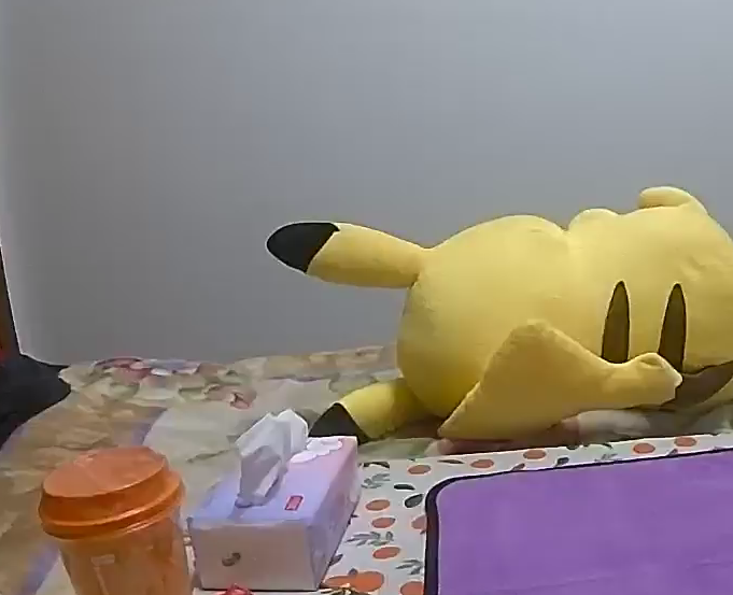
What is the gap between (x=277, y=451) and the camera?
545 millimetres

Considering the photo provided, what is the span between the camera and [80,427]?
2.988 feet

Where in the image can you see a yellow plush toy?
(571, 314)

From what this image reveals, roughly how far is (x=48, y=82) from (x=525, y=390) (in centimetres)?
169.9

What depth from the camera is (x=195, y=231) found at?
6.459 feet

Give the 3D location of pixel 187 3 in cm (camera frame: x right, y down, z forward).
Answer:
(-46.4, -73.0, 186.7)

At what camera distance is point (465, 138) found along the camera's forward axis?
6.076 feet

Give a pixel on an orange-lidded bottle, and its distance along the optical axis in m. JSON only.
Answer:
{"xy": [123, 539], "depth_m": 0.386}

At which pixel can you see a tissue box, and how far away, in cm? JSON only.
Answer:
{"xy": [280, 518], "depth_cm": 52.2}

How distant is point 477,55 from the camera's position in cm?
181.4

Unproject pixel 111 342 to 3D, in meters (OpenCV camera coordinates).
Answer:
(-0.679, 0.100, 2.050)

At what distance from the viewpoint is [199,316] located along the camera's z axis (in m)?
2.008

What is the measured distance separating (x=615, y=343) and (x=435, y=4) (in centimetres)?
126.0

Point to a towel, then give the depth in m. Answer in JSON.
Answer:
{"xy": [635, 539], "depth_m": 0.526}

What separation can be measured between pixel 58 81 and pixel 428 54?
951mm

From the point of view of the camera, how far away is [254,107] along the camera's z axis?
1.895m

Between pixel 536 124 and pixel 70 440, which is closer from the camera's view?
pixel 70 440

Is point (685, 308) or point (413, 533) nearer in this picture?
point (413, 533)

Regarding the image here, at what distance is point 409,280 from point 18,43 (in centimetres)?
161.9

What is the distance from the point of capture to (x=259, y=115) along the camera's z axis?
189.7 centimetres
